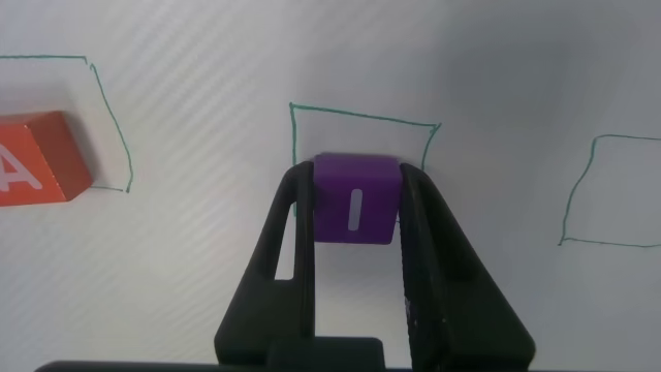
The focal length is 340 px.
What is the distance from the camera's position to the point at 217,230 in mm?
141

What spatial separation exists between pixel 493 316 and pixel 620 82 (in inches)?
3.91

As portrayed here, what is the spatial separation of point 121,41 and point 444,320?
0.404 feet

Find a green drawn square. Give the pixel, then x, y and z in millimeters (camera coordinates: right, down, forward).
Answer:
[360, 117], at (12, -25, 118)

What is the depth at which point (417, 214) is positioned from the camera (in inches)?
3.80

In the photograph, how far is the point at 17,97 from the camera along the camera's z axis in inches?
4.52

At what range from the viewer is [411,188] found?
0.351 ft

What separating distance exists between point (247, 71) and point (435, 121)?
0.220ft

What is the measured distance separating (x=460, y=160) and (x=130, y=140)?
12.2 cm

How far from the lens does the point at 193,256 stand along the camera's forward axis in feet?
0.48

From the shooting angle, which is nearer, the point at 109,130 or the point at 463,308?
the point at 463,308

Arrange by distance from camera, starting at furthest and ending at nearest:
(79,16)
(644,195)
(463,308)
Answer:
(644,195) > (79,16) > (463,308)

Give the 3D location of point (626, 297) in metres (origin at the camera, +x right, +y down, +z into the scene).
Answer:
(0.143, 0.051, 0.159)

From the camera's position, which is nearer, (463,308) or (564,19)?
(463,308)

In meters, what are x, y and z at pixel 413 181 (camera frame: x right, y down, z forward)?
(0.028, -0.003, 0.110)

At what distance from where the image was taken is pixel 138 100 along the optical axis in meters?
0.12

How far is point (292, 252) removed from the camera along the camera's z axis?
14.7 centimetres

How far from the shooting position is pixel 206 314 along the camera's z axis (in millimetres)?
164
